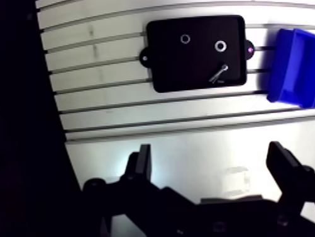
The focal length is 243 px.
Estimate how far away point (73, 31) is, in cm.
46.5
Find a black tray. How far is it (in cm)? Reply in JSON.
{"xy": [170, 79], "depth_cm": 50.1}
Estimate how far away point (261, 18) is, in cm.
45.3
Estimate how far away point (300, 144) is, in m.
0.565
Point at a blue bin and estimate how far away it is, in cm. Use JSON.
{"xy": [299, 65], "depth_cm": 49.0}
